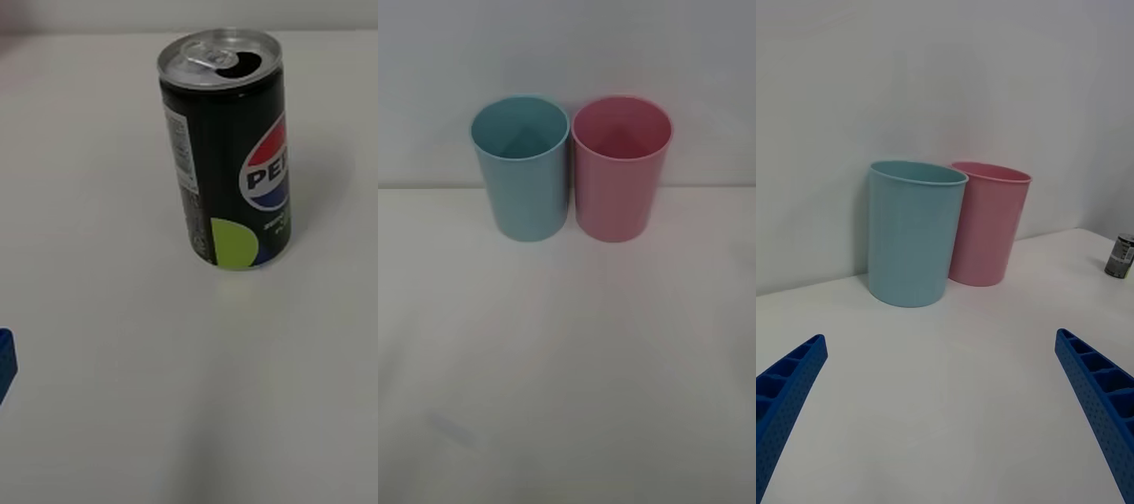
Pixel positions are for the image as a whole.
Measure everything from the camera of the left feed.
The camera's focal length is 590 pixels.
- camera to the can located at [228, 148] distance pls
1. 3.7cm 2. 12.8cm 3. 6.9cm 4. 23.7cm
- 4
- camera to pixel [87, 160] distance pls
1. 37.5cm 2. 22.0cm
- 1
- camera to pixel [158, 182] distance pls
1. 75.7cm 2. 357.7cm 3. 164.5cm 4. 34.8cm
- 4
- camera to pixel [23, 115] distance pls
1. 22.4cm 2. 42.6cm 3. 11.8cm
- 2
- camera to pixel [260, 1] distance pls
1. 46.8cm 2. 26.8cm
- 1
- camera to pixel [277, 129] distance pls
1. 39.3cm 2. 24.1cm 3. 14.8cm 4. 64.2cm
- 2
